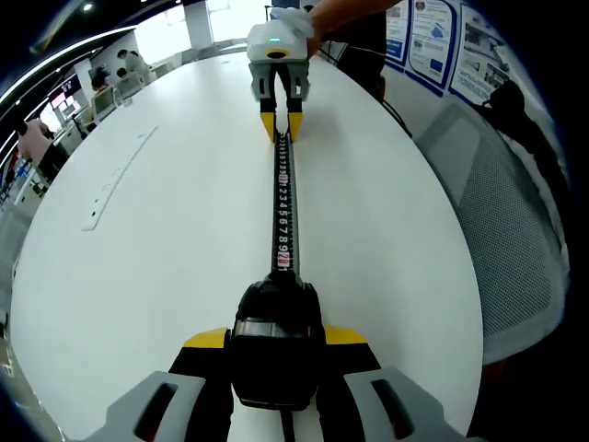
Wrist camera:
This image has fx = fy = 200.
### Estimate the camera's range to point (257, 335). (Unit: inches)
3.2

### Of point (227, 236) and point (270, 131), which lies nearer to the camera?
point (227, 236)

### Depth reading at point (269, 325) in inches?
3.3

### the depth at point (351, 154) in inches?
10.9

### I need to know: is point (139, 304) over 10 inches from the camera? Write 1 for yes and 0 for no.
0

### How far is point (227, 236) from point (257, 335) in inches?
5.5

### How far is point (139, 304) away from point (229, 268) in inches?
4.6

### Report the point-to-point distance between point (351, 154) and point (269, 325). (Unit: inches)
10.9

